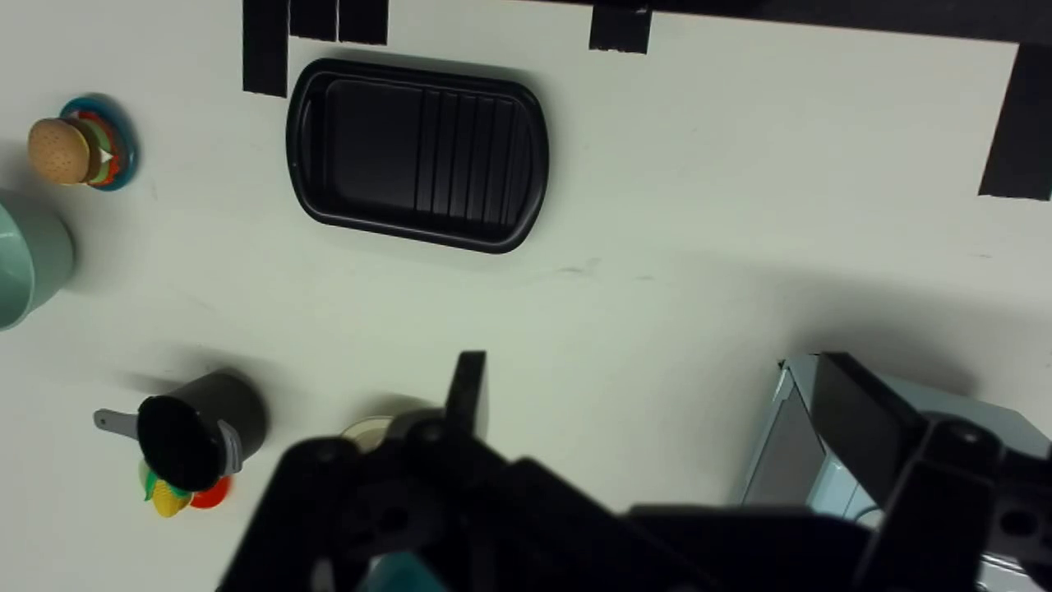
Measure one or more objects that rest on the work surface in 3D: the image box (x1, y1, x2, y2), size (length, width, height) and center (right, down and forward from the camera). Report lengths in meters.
- black baking tray: [286, 59, 548, 253]; [0.245, 0.150, 0.027]; [-0.101, -0.131, 0.565] m

